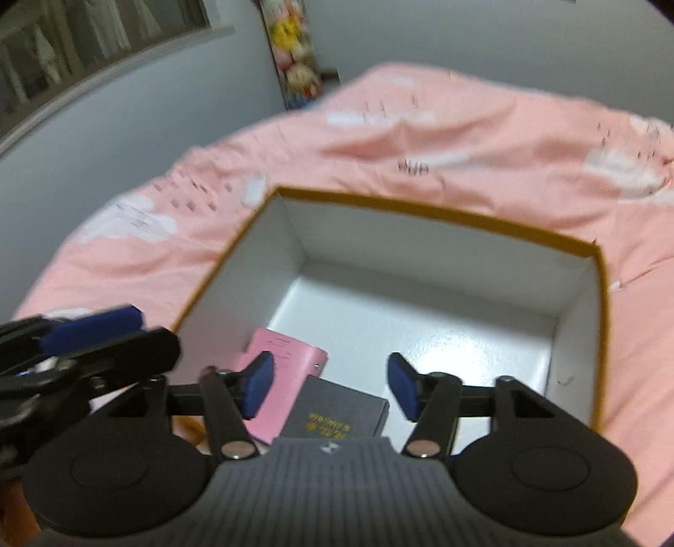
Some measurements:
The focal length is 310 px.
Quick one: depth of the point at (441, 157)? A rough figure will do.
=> Close to 45 centimetres.
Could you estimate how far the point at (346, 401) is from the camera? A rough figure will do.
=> Roughly 25 centimetres from the viewpoint.
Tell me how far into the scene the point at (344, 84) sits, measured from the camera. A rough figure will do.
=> About 182 centimetres from the camera.
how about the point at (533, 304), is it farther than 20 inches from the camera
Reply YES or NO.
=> NO
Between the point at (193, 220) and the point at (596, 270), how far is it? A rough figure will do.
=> About 54 centimetres.
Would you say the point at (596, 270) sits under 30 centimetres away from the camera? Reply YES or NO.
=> YES
